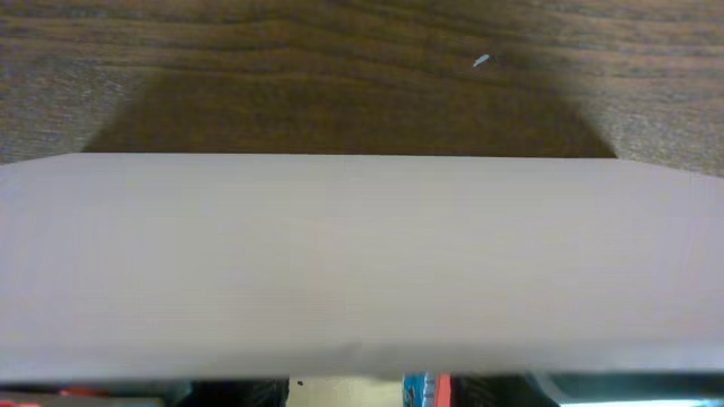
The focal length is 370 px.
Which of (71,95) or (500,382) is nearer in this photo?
(500,382)

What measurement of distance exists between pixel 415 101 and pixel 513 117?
3.4cm

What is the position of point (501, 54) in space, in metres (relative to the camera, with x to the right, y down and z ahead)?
(0.046, -0.048, 0.119)

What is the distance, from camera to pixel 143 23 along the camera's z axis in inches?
4.36

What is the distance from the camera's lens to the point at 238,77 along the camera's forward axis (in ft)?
0.381

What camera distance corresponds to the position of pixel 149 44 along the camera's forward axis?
0.369 ft

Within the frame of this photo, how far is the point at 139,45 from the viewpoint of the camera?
11.2 cm

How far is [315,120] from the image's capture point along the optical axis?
0.121 meters

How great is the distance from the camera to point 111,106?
11.6cm

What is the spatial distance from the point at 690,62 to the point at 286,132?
5.42 inches

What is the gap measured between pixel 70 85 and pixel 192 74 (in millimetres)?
38

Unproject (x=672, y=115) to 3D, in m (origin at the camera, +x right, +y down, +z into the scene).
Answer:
(0.110, -0.030, 0.127)

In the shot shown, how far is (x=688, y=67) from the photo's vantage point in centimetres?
12.3

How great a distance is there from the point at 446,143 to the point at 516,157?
0.084 ft

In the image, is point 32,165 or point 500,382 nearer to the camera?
point 500,382

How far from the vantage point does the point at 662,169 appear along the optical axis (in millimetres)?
125

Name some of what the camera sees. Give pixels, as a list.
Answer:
- container wall (362,260)

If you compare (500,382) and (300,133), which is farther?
(300,133)
